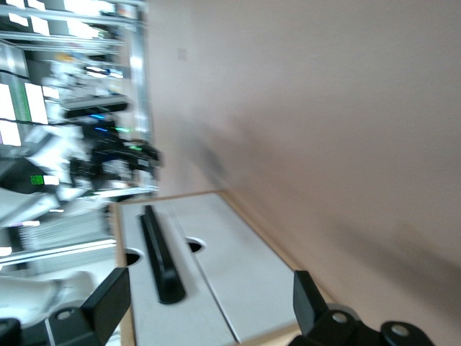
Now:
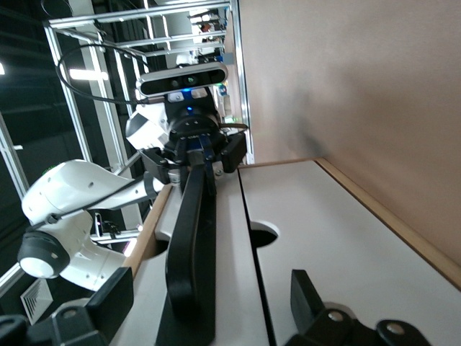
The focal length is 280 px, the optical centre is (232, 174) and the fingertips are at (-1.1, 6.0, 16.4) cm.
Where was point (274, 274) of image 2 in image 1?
[208, 266]
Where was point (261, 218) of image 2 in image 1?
[192, 235]
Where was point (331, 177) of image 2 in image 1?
[231, 209]
